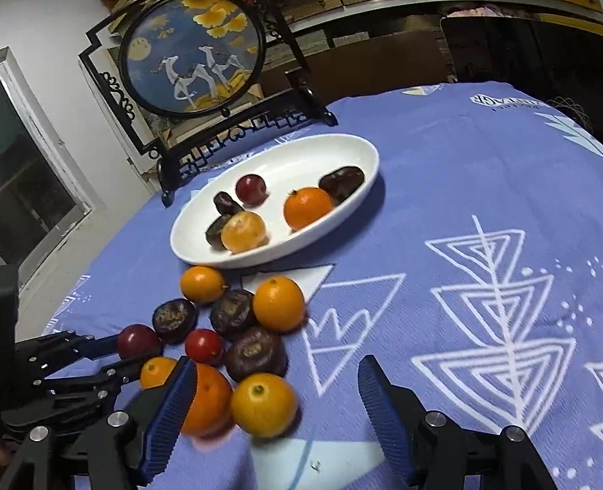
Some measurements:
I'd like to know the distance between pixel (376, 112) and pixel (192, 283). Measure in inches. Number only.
19.4
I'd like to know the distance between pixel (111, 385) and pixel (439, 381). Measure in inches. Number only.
8.5
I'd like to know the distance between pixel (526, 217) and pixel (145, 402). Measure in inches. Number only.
11.1
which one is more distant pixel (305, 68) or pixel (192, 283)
pixel (305, 68)
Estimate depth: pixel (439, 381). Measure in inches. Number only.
5.3
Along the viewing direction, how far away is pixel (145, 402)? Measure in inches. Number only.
2.9
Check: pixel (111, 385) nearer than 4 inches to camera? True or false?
false
